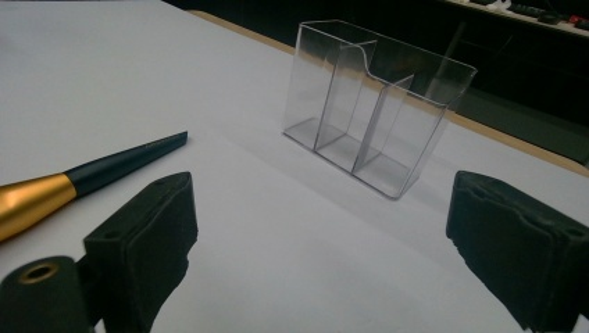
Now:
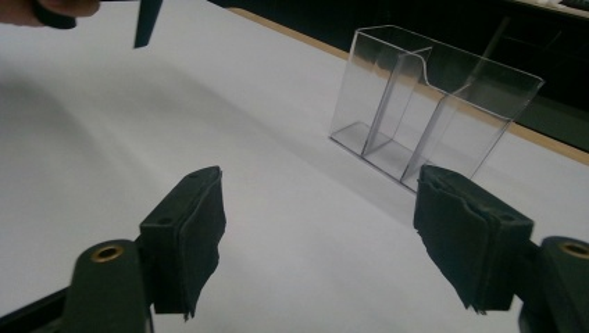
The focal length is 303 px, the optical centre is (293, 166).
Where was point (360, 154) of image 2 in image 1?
[313, 149]
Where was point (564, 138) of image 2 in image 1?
[519, 134]
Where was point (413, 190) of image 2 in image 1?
[365, 182]
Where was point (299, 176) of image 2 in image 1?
[250, 172]
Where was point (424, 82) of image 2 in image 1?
[366, 73]
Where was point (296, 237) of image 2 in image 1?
[243, 232]
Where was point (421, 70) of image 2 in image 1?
[363, 60]
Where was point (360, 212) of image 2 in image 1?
[311, 205]
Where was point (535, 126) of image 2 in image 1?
[493, 124]
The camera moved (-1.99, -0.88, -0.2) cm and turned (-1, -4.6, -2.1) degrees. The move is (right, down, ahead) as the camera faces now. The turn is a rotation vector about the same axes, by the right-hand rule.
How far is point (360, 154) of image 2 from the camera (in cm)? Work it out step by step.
In image 1: (313, 149)
Lens distortion: small
Corrected for the turn = (313, 149) rotated by (1, 4.6, 2.1) degrees = (338, 145)
Parallax in x = 338 - 360 = -22 px
Pixels from centre = 338 - 293 = 45 px
Depth = (focal length * move right - pixels from centre * move ahead) / parallax = (303 * (-1.99) - 45 * (-0.2)) / (-22) = (-602.97 - (-9)) / (-22) = -593.97 / (-22) = 27.0 cm
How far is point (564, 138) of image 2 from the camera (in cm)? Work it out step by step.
In image 1: (519, 134)
Lens distortion: small
Corrected for the turn = (519, 134) rotated by (1, 4.6, 2.1) degrees = (561, 136)
Parallax in x = 561 - 564 = -3 px, too small to triangulate
Depth ≈ 144.2 cm
